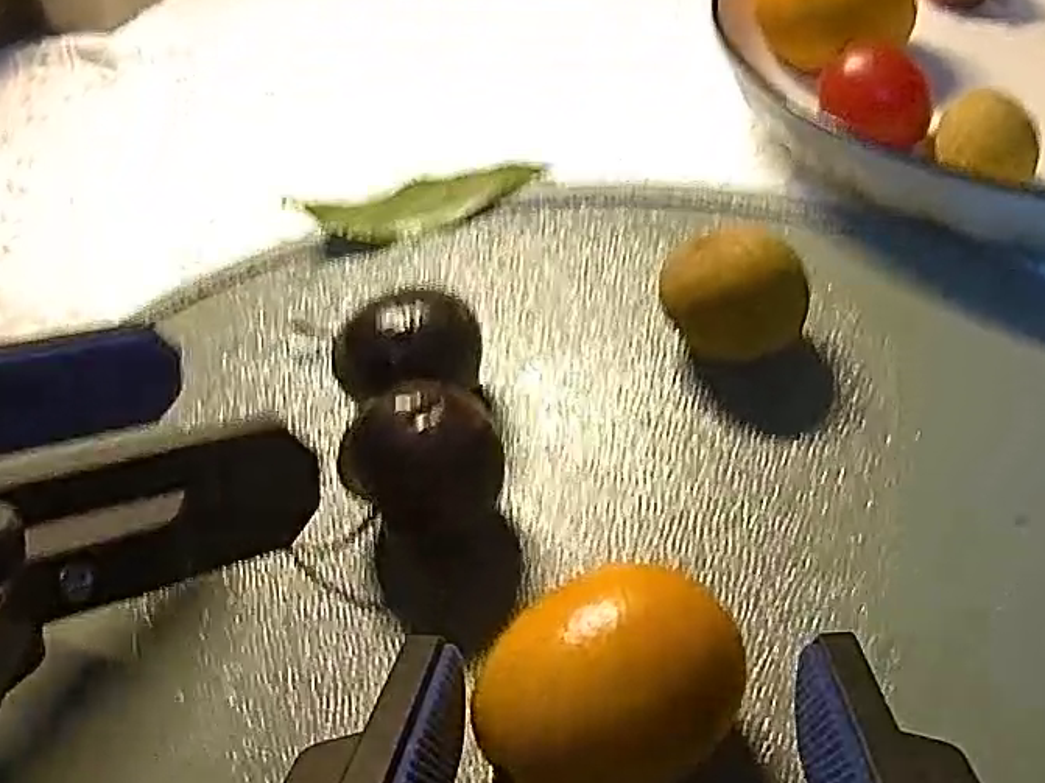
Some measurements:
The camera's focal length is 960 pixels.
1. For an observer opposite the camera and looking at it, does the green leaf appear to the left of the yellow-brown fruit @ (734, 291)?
no
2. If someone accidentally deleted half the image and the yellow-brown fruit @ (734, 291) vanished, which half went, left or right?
right
